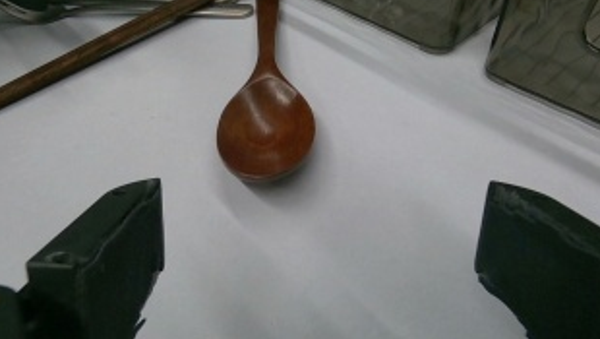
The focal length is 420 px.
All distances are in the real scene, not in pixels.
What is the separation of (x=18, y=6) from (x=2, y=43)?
0.184 feet

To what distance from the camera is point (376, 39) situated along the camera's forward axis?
23.2 cm

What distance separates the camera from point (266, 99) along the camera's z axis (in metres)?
0.185

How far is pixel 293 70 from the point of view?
22.0 cm

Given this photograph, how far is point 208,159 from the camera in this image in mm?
181

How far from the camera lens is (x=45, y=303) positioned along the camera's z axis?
2.33 inches

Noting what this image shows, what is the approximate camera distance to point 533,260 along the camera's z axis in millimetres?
80

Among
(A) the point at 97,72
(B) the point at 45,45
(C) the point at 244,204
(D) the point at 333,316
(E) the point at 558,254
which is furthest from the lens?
(B) the point at 45,45

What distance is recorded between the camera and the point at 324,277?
143 millimetres

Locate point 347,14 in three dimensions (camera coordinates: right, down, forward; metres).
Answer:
(0.028, -0.092, 0.251)

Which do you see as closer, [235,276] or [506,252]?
[506,252]

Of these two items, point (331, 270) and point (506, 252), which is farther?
point (331, 270)

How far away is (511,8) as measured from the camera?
18.2 cm

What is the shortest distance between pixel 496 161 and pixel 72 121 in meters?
0.196

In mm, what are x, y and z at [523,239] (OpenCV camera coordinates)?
(43, 13, 83)

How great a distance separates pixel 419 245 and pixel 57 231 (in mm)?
138

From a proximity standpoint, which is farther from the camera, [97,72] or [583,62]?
[97,72]

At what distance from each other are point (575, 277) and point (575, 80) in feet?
0.457

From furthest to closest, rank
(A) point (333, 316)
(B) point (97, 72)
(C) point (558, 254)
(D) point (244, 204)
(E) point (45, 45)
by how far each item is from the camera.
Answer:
(E) point (45, 45) > (B) point (97, 72) > (D) point (244, 204) > (A) point (333, 316) > (C) point (558, 254)

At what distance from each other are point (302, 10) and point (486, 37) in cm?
10.5

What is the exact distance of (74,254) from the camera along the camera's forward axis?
0.061 metres

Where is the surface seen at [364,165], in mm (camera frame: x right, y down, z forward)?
(26, -2, 175)
